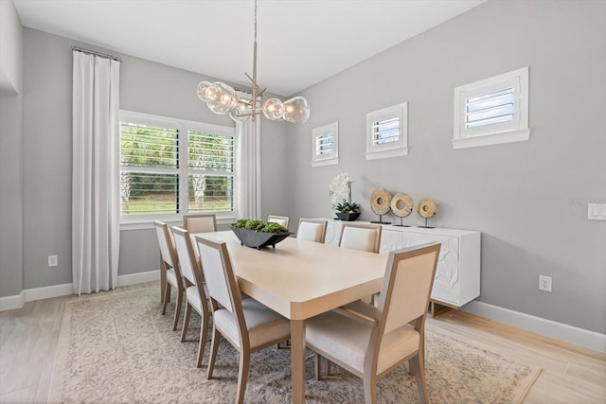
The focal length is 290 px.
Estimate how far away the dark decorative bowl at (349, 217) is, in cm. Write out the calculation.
Edges: (335, 215), (360, 213)
Actual span: about 33.0 cm
Span in pixels = sqrt((360 - 335)^2 + (215 - 213)^2) = 25 px
Depth = focal length * actual span / span in pixels = 290 * 33.0 / 25 = 382.8 cm
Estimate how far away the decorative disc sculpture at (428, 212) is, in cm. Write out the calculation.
Edges: (427, 198), (425, 228)
Actual span: about 32.1 cm
Span in pixels = sqrt((427 - 425)^2 + (228 - 198)^2) = 30 px
Depth = focal length * actual span / span in pixels = 290 * 32.1 / 30 = 310.3 cm
